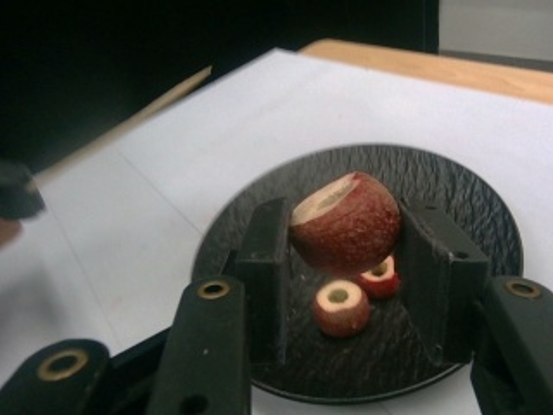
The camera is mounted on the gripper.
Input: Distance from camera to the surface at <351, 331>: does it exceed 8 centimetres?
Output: yes
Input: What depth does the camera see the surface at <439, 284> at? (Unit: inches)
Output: 2.8
